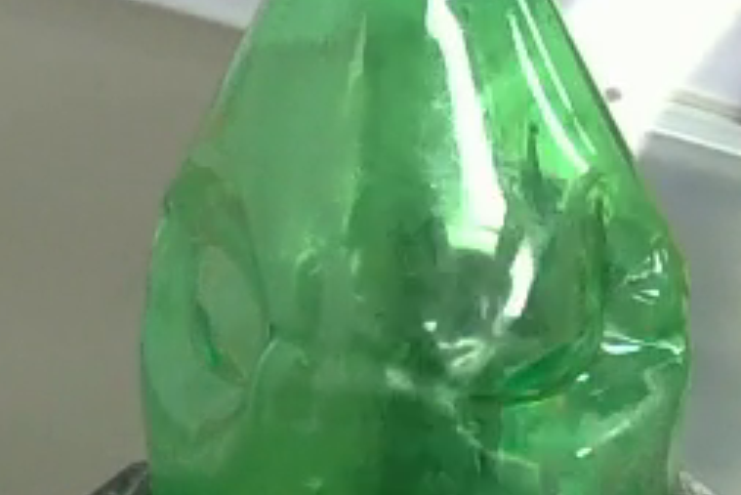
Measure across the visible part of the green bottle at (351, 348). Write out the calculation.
True size ~ 5.7 cm
Opposite edges: (142, 348), (686, 348)
Size in pixels = 686 - 142 = 544 px
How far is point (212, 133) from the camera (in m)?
0.117
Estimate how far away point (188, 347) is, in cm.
11.6
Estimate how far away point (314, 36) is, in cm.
10.8
